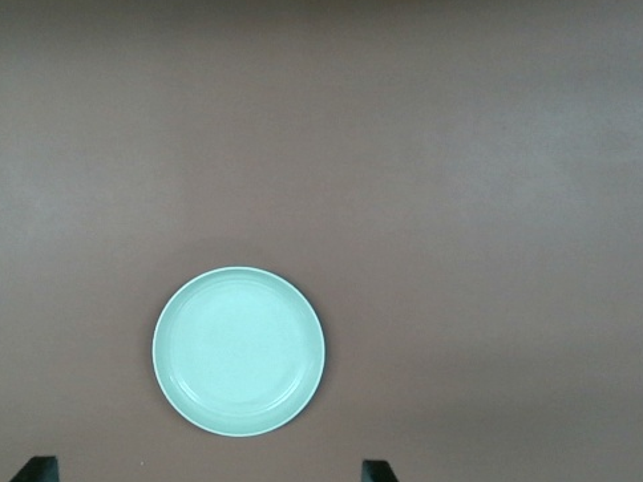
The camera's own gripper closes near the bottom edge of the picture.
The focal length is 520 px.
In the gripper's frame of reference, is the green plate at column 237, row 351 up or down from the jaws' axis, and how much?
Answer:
Move 71 mm down.
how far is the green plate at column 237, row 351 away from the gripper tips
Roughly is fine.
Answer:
It's 449 mm.
